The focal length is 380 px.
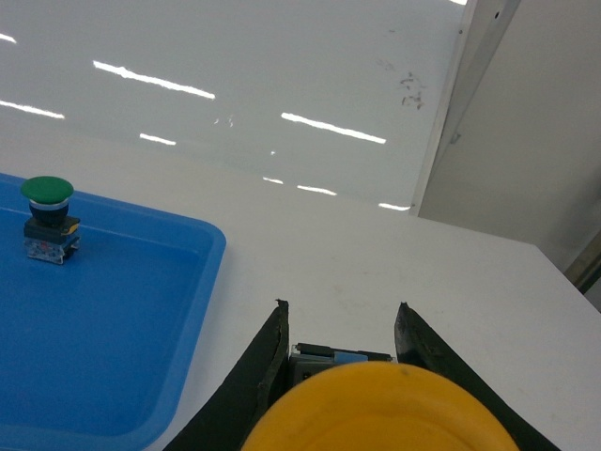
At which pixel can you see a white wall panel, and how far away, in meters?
[470, 94], 0.650 meters

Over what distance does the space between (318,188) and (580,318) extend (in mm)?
455

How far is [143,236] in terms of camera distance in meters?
0.417

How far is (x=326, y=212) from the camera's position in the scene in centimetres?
60.6

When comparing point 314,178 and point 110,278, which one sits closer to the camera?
point 110,278

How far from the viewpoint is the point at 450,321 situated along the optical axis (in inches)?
18.60

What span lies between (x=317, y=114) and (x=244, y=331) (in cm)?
41.8

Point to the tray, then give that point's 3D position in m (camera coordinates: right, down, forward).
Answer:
(114, 339), at (-0.161, 0.086, 0.312)

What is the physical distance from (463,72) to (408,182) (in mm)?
211

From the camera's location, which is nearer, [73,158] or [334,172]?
[73,158]

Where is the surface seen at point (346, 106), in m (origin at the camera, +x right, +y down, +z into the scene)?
(0.066, -0.222, 0.650)

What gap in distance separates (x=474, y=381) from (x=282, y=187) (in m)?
0.581

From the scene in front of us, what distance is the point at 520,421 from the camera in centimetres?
6.5

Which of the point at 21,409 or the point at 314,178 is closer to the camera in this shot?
the point at 21,409

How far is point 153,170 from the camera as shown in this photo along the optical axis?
55.9cm

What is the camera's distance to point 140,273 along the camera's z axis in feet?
1.244

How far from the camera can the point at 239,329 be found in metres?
0.362

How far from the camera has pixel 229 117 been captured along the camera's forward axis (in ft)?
2.046

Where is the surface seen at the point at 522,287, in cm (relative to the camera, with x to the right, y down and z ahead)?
(33.5, 8.2, 59.2)

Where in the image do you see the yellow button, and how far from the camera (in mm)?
[385,409], 63 mm
